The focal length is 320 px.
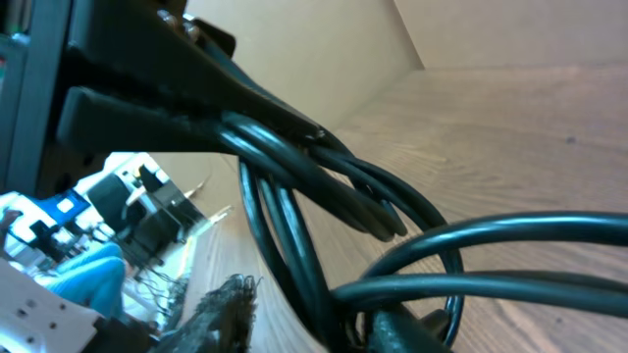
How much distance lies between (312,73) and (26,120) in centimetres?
83.4

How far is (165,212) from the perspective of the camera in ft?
11.339

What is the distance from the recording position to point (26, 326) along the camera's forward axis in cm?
29.7

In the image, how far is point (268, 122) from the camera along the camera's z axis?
11.1 centimetres

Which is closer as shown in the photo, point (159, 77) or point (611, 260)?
point (159, 77)

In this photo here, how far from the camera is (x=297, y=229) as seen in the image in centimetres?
9.0

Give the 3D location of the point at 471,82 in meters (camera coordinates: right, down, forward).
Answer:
(0.334, -0.192, 0.663)

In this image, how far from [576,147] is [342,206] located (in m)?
0.414

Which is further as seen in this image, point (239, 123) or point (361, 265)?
point (361, 265)

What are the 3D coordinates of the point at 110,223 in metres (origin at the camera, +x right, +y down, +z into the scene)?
(-2.061, 0.495, 3.245)

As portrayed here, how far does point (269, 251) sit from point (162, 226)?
3753 millimetres

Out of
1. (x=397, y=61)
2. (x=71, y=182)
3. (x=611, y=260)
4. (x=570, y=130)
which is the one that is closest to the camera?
(x=71, y=182)

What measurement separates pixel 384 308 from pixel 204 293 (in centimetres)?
63.3

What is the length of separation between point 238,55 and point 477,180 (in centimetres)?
64.9

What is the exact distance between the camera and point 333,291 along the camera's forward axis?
0.295ft

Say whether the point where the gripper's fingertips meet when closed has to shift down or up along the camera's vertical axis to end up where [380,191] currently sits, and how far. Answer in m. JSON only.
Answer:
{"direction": "up", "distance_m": 0.029}

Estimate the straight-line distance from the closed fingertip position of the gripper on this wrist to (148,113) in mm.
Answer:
73

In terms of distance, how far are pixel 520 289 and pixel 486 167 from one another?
42.8 cm

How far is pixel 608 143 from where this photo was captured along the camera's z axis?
35.2cm

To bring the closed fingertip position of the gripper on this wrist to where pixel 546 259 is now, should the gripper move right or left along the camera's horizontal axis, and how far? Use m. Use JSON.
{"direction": "right", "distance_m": 0.218}

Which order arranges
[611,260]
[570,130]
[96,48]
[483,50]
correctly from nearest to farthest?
1. [96,48]
2. [611,260]
3. [570,130]
4. [483,50]

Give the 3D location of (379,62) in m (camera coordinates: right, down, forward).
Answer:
(0.195, -0.324, 0.916)

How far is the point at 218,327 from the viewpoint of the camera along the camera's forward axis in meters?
0.062

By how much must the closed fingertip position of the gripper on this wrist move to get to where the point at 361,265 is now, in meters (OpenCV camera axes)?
(0.068, 0.087, 0.336)

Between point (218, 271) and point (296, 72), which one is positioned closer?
point (218, 271)

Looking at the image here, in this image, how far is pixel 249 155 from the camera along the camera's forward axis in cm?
9.3

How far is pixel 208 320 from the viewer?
0.214 ft
